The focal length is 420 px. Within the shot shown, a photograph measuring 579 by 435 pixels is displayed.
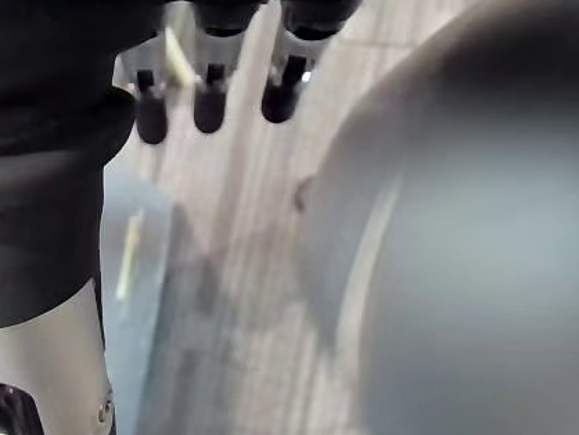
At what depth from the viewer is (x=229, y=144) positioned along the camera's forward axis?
2.217ft

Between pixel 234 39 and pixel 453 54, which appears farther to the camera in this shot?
pixel 453 54

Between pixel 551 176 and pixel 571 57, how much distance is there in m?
0.053

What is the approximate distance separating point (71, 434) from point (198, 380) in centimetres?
59.7

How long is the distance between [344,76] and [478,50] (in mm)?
523

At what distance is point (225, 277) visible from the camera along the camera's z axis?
64.9 cm

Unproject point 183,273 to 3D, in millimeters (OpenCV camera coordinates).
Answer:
(-170, 89, 658)

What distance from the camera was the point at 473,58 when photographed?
0.172m

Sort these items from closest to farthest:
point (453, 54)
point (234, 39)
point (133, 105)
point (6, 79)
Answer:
point (6, 79) < point (133, 105) < point (234, 39) < point (453, 54)

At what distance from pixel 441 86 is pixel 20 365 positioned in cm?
19.0

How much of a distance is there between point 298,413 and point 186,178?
388 mm

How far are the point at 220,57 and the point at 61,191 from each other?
3.87 inches

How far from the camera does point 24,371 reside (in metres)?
0.068

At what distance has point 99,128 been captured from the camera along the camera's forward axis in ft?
0.182

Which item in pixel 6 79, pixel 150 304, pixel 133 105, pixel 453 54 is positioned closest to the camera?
pixel 6 79

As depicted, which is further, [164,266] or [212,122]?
[164,266]

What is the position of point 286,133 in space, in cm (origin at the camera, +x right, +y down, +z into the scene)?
(-0.7, -13.5, 66.7)

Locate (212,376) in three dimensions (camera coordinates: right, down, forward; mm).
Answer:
(-117, 236, 633)

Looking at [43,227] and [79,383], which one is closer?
[43,227]

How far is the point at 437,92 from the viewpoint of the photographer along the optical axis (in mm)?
206

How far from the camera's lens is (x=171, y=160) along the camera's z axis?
685 millimetres

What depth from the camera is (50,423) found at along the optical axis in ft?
0.249

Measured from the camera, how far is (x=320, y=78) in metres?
0.673
